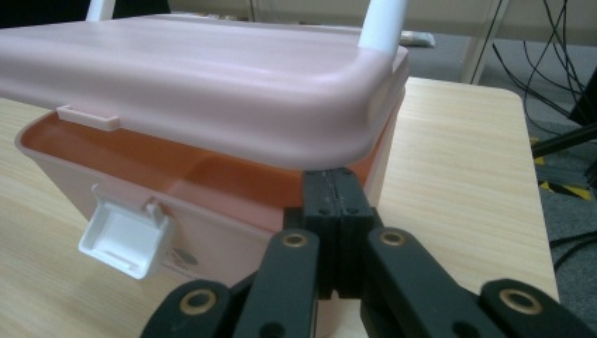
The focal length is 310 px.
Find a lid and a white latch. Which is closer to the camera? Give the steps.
Lid: pixel (271, 95), depth ≈ 7.9 cm
White latch: pixel (127, 235), depth ≈ 15.6 cm
Comparison: 7.9 < 15.6
Answer: lid
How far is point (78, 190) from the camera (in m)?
0.191
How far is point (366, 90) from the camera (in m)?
0.086
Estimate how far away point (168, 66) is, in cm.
9.2
